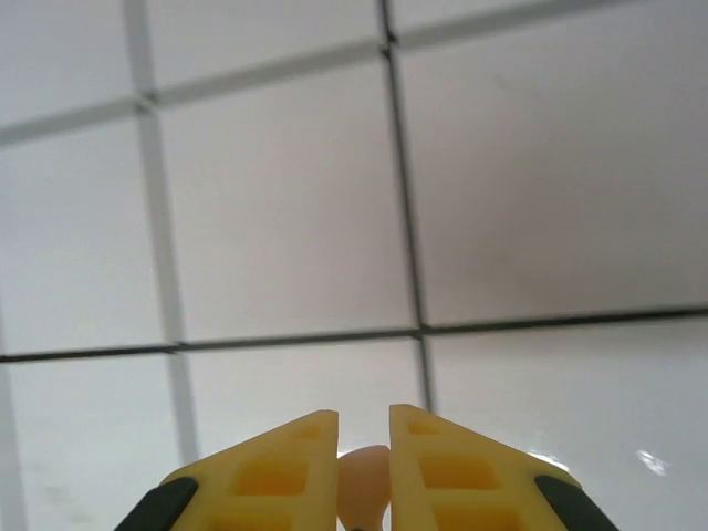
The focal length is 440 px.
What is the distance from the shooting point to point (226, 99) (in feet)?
0.547

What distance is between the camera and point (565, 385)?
14.3 cm

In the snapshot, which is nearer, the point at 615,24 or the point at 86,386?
the point at 615,24

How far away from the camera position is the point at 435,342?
153 millimetres

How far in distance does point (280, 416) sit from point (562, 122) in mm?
144

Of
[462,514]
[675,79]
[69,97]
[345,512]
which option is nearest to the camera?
[462,514]

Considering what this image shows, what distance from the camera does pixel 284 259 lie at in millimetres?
164

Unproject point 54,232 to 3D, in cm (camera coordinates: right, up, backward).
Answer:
(-13.1, 1.6, -19.0)

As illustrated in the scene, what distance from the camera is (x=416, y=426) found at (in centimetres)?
8.0

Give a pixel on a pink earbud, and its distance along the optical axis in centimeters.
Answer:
(364, 488), 9.3 centimeters

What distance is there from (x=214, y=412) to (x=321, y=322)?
60 mm

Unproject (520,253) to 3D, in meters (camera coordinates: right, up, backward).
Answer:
(0.055, 0.005, -0.144)

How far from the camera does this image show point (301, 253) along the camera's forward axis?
0.163 meters

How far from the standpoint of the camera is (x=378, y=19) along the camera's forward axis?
0.151 metres

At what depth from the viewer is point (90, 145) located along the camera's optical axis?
18.3cm

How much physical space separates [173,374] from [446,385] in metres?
0.110

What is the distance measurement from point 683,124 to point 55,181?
0.776ft

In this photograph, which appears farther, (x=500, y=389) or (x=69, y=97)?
(x=69, y=97)
